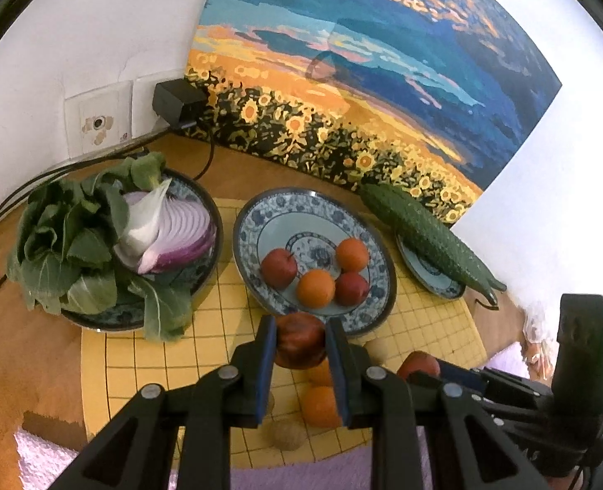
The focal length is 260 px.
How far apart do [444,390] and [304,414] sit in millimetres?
125

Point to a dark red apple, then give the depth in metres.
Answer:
[299,344], 0.115 metres

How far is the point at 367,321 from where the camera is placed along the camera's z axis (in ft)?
0.734

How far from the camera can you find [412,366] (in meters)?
0.148

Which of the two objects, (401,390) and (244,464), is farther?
(244,464)

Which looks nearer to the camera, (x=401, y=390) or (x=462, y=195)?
(x=401, y=390)

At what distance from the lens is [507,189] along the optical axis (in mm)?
336

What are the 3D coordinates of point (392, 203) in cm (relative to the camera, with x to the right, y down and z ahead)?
(11.3, -5.3, 30.0)

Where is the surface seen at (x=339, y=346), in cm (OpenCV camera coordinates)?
(1.5, 4.0, 9.3)

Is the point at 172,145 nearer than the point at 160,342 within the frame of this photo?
No

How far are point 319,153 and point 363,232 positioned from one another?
13.1 cm

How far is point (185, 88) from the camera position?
9.63 inches

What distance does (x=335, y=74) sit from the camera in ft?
0.848

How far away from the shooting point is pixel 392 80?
255 millimetres

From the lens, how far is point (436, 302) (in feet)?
0.996

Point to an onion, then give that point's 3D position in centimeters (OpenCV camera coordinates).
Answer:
(171, 232), at (-8.8, -0.9, 15.6)

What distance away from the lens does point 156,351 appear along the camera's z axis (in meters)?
0.151

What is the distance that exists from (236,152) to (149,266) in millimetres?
244

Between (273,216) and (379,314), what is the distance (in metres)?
0.148
